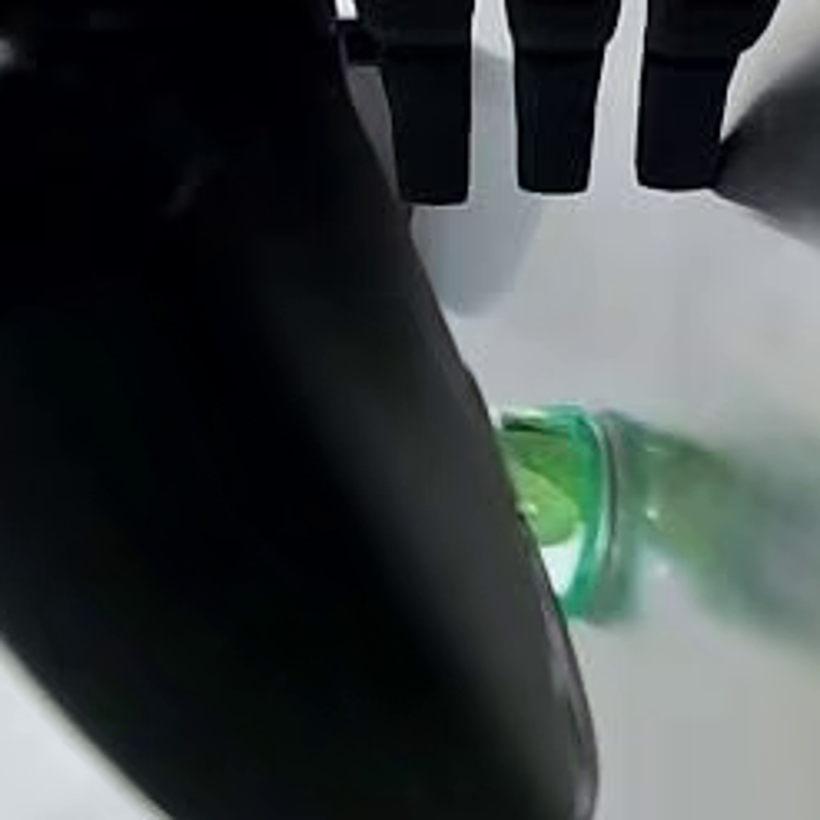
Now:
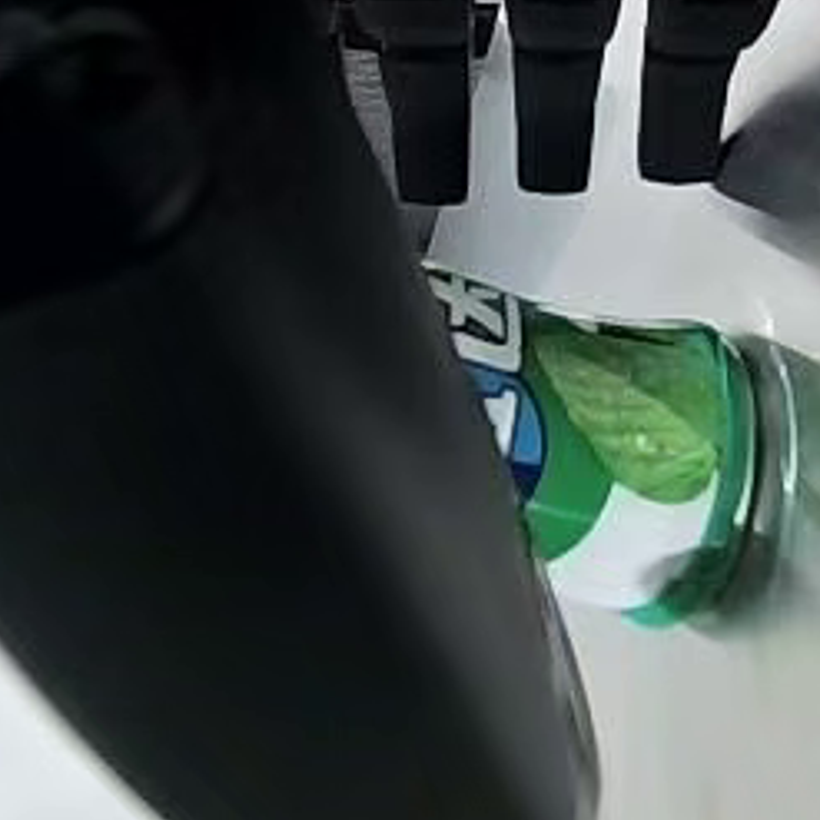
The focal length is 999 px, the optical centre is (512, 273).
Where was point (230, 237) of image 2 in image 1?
on the gripper
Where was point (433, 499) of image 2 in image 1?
on the gripper
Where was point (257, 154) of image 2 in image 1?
on the gripper
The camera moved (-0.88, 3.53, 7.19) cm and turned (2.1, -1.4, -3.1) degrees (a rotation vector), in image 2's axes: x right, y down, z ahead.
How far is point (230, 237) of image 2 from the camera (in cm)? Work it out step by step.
In image 1: it moves with the camera, so can't triangulate
Estimated depth: about 5.2 cm
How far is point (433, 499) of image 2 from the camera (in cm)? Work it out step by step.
In image 1: it moves with the camera, so can't triangulate
Estimated depth: about 6.2 cm
